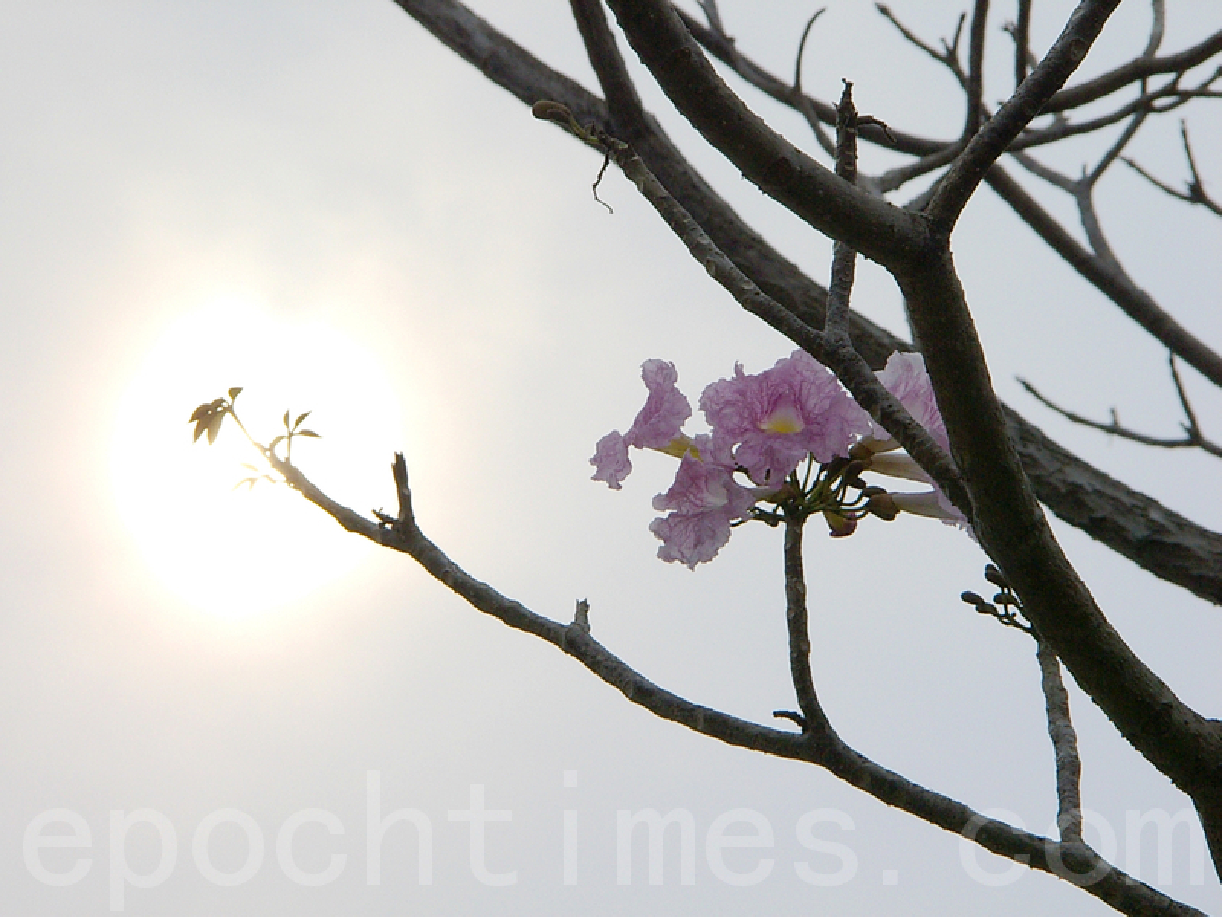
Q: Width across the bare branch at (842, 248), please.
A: 1.0 cm
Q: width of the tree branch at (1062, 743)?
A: 1.1 cm
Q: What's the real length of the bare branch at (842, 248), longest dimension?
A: 11.2 cm
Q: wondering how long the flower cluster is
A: 15.2 cm
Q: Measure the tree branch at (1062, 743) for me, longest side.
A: 9.5 cm
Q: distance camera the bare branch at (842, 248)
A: 73.5 cm
